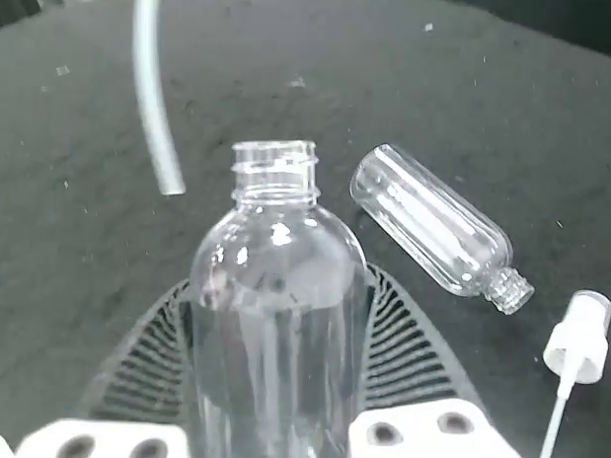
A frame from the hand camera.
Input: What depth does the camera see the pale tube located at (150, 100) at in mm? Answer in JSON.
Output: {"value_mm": 378}
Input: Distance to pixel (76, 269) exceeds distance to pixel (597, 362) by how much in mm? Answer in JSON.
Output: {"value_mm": 71}
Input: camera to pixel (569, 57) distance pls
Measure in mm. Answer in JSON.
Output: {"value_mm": 379}
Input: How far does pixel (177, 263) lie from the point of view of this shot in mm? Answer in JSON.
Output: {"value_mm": 264}
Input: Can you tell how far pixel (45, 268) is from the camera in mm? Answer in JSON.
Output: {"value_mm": 269}
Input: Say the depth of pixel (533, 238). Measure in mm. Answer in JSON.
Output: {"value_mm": 262}
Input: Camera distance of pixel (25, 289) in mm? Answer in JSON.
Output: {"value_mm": 261}
